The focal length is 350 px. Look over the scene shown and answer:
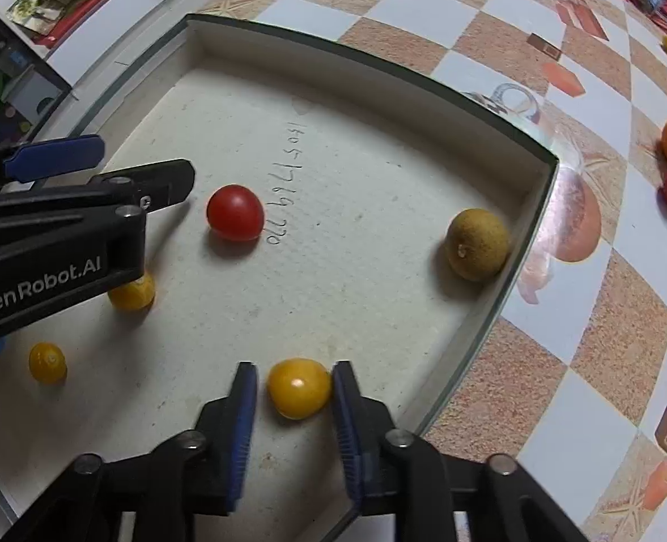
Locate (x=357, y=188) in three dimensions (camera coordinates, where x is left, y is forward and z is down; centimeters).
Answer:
(-1.1, 14.7, -3.6)

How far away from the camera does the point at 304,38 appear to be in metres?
0.138

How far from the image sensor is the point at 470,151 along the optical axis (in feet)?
0.462

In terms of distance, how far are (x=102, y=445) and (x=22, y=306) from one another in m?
0.114

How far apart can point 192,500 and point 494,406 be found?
116 millimetres

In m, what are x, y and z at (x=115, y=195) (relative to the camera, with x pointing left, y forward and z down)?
(0.062, 0.084, -0.023)

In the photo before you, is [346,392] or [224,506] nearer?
[224,506]

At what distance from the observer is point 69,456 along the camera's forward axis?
4.90 inches

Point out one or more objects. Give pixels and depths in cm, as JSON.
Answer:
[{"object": "yellow fruit", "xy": [300, 388], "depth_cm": 11.5}, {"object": "brownish fruit", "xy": [477, 245], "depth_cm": 11.7}]

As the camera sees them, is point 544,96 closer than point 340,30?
Yes

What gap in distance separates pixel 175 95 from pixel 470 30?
0.639ft

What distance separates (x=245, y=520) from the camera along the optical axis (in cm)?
11.6

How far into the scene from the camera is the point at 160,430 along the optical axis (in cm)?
12.6

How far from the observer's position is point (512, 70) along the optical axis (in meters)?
0.167

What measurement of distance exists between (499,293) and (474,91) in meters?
0.123

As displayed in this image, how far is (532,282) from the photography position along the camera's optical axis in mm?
135

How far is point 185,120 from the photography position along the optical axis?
0.550ft

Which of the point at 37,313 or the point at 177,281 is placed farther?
the point at 177,281
